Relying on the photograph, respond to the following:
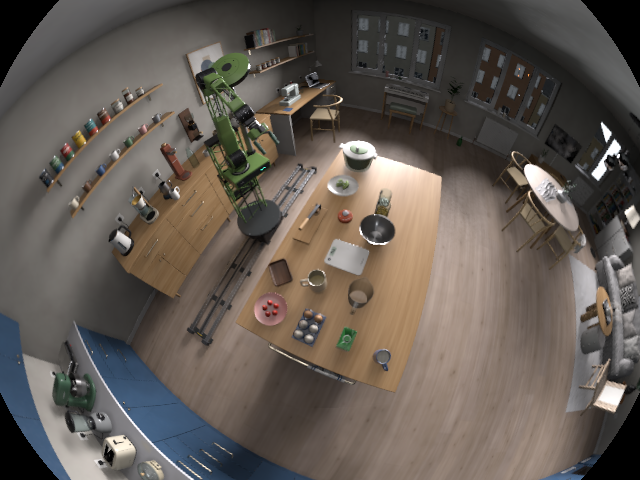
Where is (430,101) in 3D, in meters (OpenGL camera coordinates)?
(2.179, 2.731, -3.202)

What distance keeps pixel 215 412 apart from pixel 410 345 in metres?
1.878

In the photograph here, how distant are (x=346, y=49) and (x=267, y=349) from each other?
16.360ft

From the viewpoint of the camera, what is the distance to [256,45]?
179.6cm

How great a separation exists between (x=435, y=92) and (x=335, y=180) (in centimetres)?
351.3

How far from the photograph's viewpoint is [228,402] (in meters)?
1.454

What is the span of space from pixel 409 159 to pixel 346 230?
2470mm

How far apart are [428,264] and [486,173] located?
10.548ft

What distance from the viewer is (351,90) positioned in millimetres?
3757

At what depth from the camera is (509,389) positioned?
122.7 cm

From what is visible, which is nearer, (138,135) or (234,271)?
(138,135)

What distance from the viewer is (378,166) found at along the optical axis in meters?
1.611

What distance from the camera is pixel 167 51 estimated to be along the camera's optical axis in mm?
1063

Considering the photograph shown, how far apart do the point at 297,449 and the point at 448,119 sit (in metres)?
5.524

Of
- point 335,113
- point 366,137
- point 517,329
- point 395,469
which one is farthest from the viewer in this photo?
point 366,137

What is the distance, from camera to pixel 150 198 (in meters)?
1.685

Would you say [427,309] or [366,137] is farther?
[366,137]

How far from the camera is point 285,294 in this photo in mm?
1107

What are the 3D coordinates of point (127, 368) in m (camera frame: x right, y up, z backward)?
(-1.843, -1.230, -1.176)

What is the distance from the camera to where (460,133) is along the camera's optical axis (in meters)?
3.401

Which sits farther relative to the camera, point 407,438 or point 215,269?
point 215,269

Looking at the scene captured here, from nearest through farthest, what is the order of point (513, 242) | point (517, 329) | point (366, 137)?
point (517, 329), point (513, 242), point (366, 137)

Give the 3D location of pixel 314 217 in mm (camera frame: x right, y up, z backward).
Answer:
(-35, 142, -1342)
